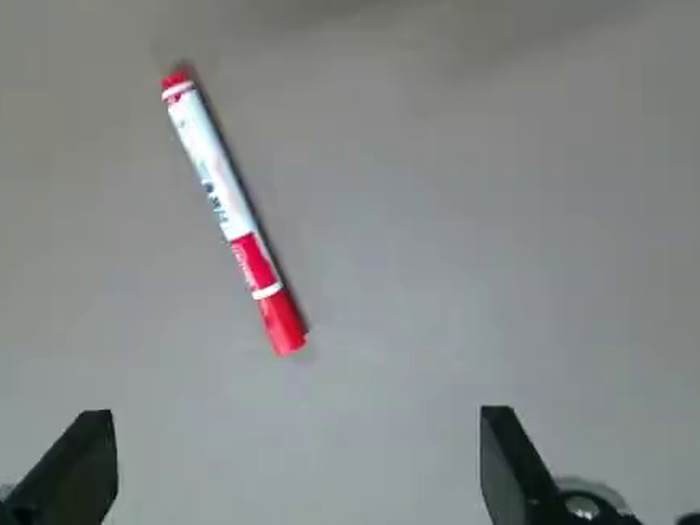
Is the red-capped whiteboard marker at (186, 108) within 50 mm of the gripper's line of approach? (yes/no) No
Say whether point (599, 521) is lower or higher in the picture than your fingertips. Lower
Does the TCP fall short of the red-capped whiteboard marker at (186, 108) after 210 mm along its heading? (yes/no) No
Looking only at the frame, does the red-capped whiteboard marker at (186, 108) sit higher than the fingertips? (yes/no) Yes
